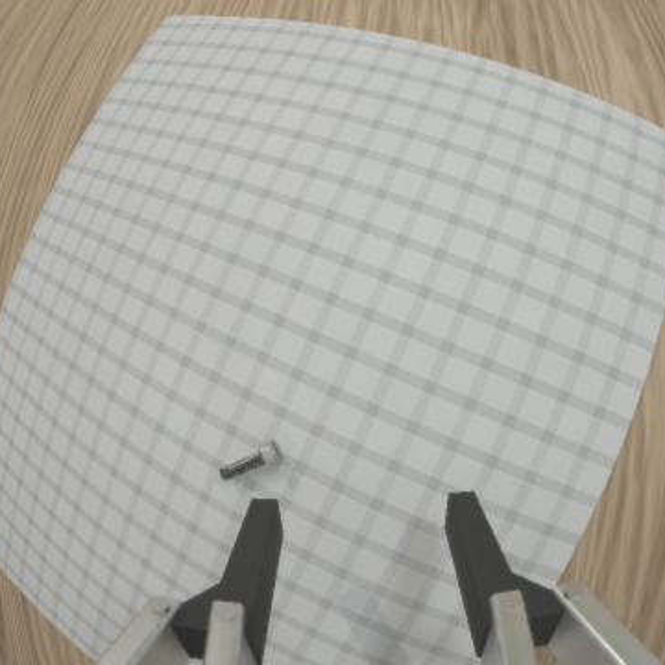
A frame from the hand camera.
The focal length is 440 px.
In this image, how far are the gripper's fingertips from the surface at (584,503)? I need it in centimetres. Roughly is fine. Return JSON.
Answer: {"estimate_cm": 8}
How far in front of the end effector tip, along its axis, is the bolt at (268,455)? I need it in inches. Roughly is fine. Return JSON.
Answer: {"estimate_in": 1}
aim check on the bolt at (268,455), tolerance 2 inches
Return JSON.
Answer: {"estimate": true}
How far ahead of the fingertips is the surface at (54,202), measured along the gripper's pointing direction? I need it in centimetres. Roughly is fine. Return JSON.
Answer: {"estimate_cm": 11}
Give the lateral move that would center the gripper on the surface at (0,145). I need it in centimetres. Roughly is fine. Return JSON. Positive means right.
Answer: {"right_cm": -25}
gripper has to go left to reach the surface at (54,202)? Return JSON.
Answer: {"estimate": true}
